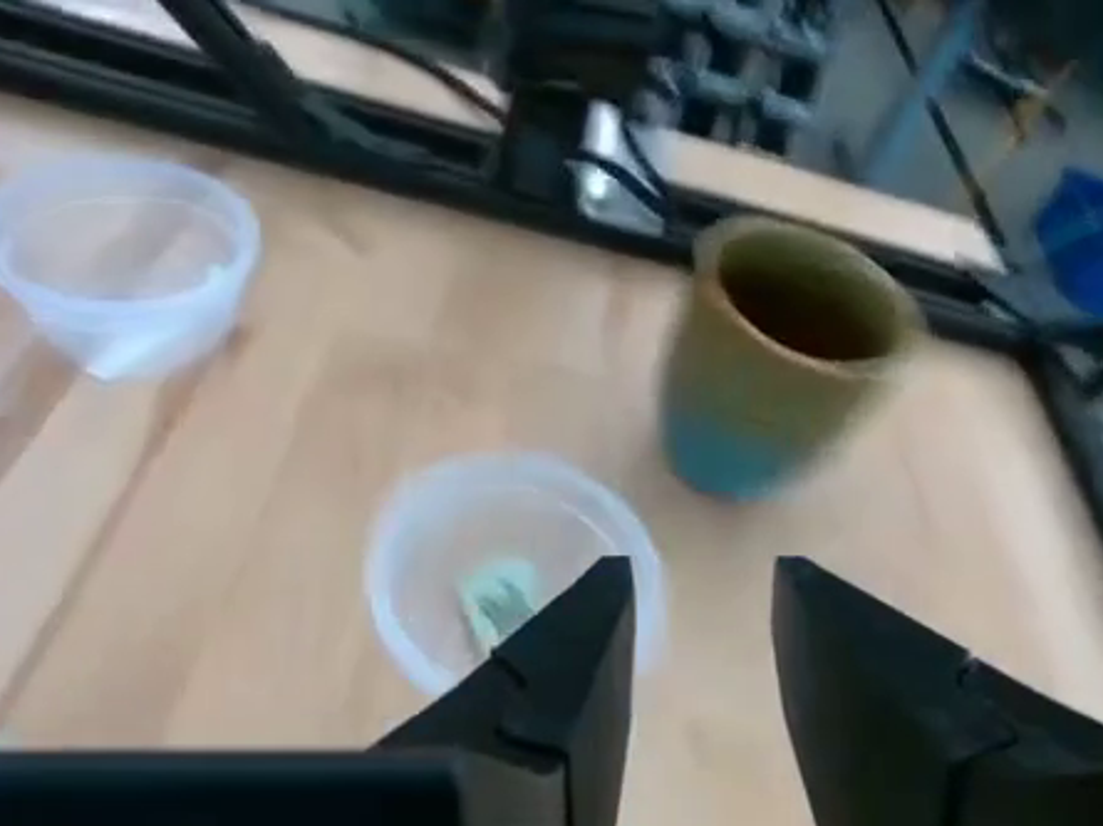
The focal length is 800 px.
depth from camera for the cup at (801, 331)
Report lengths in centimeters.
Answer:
38.1
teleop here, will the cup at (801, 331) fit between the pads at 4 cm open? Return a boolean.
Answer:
false
